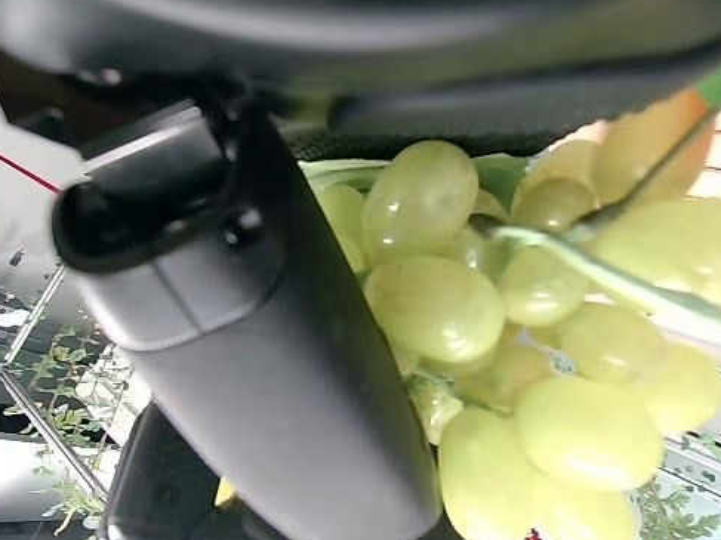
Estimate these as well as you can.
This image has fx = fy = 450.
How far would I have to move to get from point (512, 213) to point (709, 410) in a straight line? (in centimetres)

That's roughly 6.1 centimetres.

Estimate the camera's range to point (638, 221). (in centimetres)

Estimated at 9.1 centimetres.

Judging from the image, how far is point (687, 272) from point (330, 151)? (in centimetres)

About 7.3 centimetres, straight-line.

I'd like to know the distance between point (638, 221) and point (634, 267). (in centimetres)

0.9 centimetres or so.

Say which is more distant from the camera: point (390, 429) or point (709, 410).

Point (709, 410).

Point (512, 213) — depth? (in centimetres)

Point (512, 213) sits about 10.0 centimetres away.

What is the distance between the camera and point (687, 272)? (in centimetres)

Looks like 8.5 centimetres.

